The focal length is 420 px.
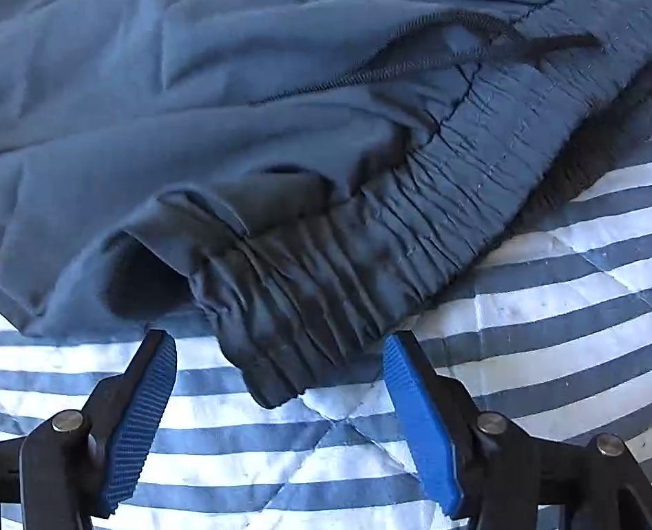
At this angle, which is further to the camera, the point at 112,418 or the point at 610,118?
the point at 610,118

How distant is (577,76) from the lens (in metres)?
0.149

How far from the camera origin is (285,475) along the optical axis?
138mm

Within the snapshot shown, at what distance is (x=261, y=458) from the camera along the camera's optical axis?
14.1cm

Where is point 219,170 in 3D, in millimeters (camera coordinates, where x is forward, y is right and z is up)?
(163, -42, 37)

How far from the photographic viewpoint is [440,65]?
160mm

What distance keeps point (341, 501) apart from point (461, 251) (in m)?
0.096

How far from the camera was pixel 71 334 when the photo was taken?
15.8 cm

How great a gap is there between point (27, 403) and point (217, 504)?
3.91 inches

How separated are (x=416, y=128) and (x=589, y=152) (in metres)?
0.087

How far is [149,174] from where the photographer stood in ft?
0.538

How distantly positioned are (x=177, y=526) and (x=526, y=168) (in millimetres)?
188

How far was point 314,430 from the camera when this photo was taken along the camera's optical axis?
0.143 m

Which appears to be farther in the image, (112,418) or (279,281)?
(279,281)

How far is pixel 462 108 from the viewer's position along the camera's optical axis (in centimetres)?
15.6

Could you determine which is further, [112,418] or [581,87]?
[581,87]

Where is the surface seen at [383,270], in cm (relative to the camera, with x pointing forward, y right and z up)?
(14.0, 1.9, -0.2)

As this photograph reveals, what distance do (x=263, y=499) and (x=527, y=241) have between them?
0.139 metres

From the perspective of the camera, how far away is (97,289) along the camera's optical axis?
0.134 meters

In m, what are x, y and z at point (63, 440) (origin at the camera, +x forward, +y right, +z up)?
(0.063, -0.047, -0.034)
